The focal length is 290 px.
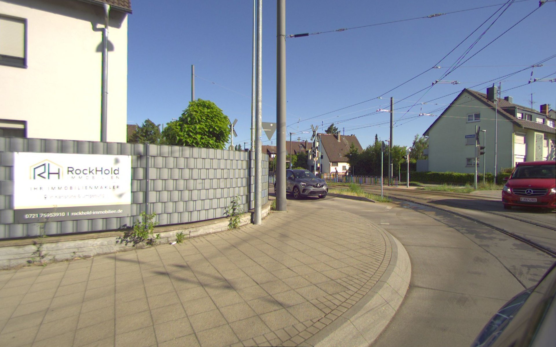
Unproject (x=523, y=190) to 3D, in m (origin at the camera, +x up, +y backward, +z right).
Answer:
(-0.75, -10.83, 9.39)

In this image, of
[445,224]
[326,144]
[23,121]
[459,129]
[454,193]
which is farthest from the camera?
[326,144]

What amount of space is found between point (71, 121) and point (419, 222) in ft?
36.3

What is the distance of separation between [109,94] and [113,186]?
20.7 ft

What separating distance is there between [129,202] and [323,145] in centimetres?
6267

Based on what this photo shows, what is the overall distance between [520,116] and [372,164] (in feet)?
59.5

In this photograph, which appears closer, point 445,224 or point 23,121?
point 445,224

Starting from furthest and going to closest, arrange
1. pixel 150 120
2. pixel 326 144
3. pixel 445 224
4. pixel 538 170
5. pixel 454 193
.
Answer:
pixel 326 144 > pixel 150 120 > pixel 454 193 > pixel 538 170 > pixel 445 224

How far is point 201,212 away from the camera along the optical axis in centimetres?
571

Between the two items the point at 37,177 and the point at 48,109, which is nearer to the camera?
the point at 37,177

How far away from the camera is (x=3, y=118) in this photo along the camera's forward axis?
8449 mm

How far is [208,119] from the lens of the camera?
28.7 ft

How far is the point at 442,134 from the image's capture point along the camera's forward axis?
3997 centimetres

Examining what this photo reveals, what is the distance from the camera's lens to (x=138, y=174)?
16.2 feet

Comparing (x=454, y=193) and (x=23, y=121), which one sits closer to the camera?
(x=23, y=121)

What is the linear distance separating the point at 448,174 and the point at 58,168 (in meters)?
37.8

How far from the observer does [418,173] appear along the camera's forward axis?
3760 centimetres

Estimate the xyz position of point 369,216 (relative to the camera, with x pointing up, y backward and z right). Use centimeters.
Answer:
(-147, -946, 314)

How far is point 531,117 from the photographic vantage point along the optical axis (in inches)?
1389

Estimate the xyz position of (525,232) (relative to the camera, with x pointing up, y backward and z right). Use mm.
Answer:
(-1437, -6831, 5972)

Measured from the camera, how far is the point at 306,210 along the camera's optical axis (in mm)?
9205

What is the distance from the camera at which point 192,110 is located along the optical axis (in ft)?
28.2

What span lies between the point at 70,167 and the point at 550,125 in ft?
164
